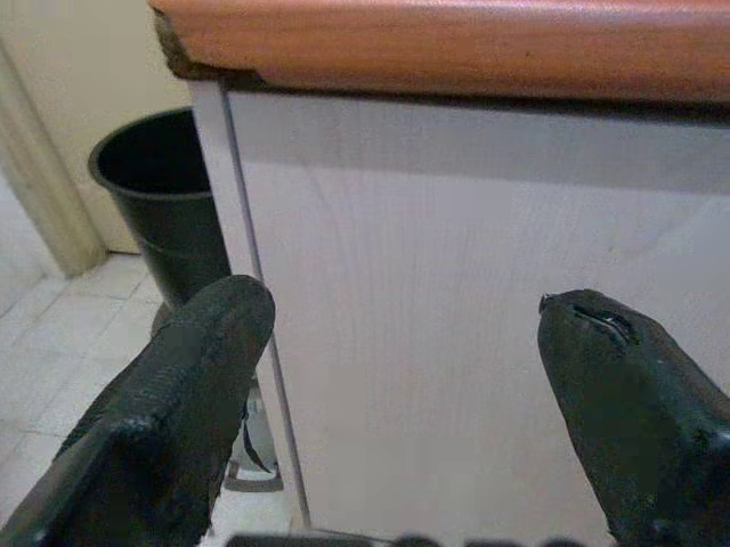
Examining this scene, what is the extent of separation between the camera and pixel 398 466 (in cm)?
51.5

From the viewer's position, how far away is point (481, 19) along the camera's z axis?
19.5cm

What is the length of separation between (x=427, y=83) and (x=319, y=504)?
58.8 centimetres

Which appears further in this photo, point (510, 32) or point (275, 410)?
point (275, 410)

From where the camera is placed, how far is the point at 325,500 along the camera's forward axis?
618 mm

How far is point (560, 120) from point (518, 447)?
334mm

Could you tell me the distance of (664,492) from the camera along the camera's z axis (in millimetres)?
62

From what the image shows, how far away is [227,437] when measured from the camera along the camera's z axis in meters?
0.080

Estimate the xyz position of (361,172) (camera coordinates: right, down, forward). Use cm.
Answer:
(-0.4, -5.8, 26.9)

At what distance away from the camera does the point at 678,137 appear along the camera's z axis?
0.731ft

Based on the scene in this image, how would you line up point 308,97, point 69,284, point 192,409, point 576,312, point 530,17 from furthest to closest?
point 69,284 > point 308,97 > point 530,17 > point 576,312 > point 192,409

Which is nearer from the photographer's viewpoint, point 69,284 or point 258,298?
point 258,298

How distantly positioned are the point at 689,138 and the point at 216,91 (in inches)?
9.45

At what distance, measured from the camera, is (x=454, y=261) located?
304 mm

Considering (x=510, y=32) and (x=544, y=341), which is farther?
(x=510, y=32)

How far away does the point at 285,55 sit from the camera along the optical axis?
0.220m

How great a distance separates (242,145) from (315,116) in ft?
0.164

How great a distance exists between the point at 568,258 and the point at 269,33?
0.690 feet

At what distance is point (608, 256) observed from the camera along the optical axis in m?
0.280

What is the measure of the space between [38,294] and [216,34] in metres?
1.150

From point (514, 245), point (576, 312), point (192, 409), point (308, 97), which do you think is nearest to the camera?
point (192, 409)

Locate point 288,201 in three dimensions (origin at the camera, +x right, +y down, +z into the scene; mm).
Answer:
(-50, -45, 293)

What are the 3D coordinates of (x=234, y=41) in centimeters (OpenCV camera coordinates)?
(-6.4, -11.1, 22.1)
